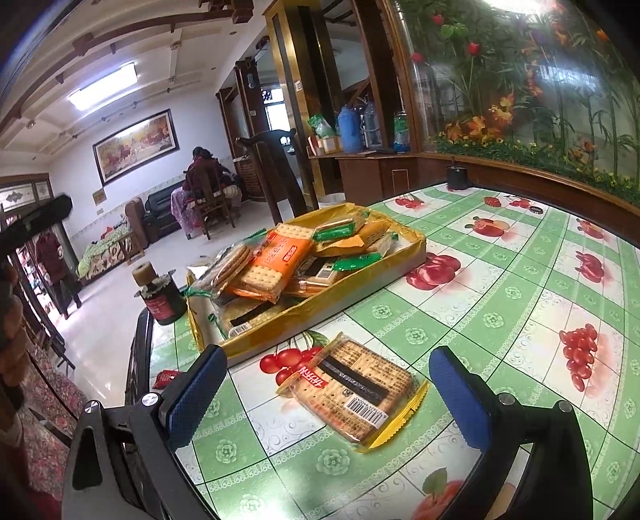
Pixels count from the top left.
Give me the range from the camera to point (137,345). Report lengths in cm.
Answer: roughly 25.3 cm
How far do you reckon point (226,145) is from point (151,110), in cm?
Answer: roughly 194.0 cm
How far away does point (226,145) sit from the point where this was shot, in cm?
Answer: roughly 438.7 cm
ok so point (151,110) and point (436,157), which one is further away from the camera in this shot
Answer: point (151,110)
